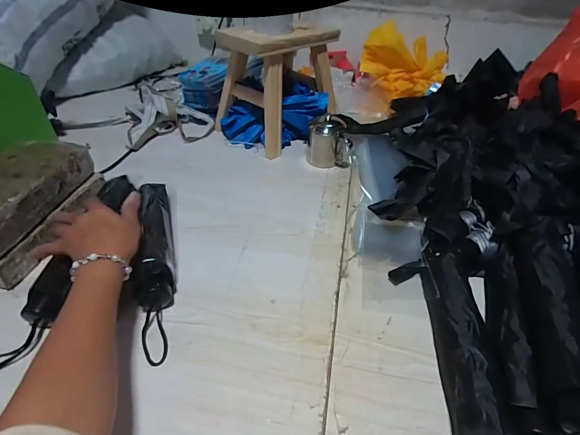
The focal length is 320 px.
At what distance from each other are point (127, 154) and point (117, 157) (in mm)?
25

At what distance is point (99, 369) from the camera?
11.12 inches

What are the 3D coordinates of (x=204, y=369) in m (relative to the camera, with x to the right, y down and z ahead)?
(-0.097, 0.173, 0.368)

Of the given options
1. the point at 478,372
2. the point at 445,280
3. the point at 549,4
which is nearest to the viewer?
the point at 478,372

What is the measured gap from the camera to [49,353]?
26.6 centimetres

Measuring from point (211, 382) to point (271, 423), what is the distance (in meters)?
0.079

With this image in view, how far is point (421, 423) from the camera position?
1.103ft

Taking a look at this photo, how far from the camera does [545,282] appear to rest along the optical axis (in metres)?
0.377

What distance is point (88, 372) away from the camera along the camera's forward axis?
273 millimetres

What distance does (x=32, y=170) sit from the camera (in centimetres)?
47.6

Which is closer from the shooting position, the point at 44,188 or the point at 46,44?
the point at 44,188

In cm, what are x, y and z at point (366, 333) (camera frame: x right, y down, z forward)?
(9.7, 14.8, 41.2)

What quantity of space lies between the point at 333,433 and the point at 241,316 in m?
0.168

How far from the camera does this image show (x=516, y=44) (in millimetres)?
938

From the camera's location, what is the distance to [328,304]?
1.449 feet

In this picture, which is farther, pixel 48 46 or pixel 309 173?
pixel 48 46

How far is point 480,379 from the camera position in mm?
332

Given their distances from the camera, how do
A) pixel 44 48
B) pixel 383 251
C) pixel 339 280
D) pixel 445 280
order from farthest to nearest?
pixel 44 48 > pixel 383 251 > pixel 339 280 > pixel 445 280

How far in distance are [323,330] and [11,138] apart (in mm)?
616

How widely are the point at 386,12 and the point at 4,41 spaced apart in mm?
973

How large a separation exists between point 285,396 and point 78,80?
37.83 inches

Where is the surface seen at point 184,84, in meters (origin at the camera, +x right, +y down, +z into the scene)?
(-0.255, -0.320, 0.778)

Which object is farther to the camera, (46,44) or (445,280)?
(46,44)
